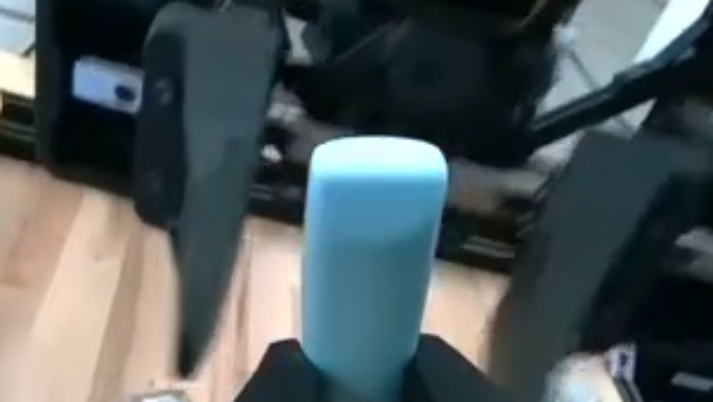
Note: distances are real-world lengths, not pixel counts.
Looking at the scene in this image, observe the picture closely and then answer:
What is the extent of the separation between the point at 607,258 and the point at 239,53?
0.09 meters

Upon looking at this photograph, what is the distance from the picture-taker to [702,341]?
0.20 m

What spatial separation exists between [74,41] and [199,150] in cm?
5.3

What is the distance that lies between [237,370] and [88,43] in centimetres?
35.5

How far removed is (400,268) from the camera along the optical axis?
0.279 feet

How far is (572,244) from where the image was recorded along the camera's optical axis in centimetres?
15.9

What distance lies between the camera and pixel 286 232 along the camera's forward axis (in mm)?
659

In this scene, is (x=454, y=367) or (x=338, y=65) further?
(x=338, y=65)

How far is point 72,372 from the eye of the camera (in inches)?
17.79

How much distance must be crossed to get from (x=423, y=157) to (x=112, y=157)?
14.1cm

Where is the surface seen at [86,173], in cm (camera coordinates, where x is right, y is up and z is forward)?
(-7.4, 0.7, 20.4)

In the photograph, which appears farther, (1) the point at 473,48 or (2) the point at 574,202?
(1) the point at 473,48

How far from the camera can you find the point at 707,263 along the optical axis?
18.8cm

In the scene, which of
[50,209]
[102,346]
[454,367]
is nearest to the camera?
[454,367]

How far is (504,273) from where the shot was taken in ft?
2.39

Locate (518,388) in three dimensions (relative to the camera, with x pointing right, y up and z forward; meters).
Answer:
(0.027, -0.032, 0.131)

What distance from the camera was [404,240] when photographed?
0.08 metres

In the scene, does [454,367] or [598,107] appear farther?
[598,107]

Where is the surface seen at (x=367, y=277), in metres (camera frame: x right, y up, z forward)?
(0.001, -0.009, 0.085)

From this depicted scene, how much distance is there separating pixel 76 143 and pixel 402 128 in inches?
3.39

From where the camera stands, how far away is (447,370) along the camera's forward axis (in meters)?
0.09

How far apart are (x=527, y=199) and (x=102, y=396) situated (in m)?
0.34

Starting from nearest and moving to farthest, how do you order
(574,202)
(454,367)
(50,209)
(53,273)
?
(454,367)
(574,202)
(53,273)
(50,209)
